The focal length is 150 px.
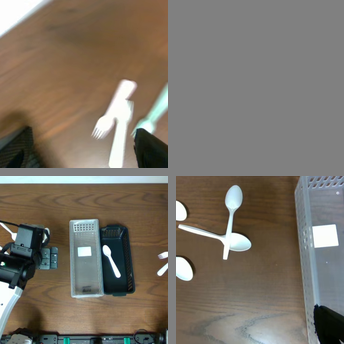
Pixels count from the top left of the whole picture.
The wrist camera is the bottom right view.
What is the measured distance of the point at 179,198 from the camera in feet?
1.056

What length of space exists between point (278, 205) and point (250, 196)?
65 mm

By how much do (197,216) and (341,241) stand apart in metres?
0.310

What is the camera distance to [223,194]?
0.328 m

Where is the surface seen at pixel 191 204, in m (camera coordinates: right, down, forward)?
(-0.152, -0.124, 0.322)

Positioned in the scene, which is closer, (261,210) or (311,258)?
(311,258)

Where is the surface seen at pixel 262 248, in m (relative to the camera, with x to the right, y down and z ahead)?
(0.005, -0.025, 0.324)

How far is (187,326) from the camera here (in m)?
0.302

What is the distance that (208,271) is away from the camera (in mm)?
313

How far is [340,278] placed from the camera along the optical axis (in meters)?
0.327

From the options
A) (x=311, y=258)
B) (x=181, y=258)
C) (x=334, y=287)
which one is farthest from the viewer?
(x=334, y=287)

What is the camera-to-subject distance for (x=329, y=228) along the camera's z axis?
0.334 m

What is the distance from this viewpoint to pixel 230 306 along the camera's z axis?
1.017 feet

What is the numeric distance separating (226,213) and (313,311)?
0.834ft

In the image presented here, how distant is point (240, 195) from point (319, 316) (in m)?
0.299

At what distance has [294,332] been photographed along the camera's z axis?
31.4cm

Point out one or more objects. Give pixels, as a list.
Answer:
- clear container [333, 269]

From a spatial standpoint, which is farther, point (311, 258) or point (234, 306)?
point (234, 306)
